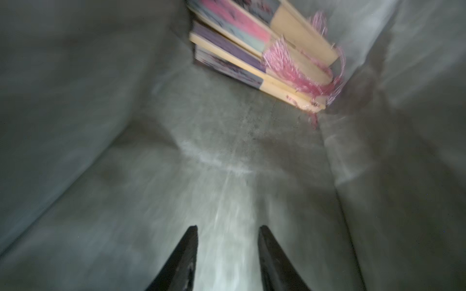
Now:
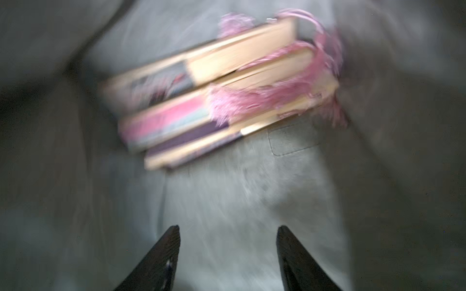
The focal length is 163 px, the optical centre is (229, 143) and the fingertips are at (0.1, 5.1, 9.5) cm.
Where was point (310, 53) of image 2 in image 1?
[329, 80]
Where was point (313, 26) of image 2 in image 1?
[340, 70]
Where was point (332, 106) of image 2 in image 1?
[312, 116]
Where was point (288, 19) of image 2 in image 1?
[336, 53]
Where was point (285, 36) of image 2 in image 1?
[327, 60]
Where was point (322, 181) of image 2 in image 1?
[290, 147]
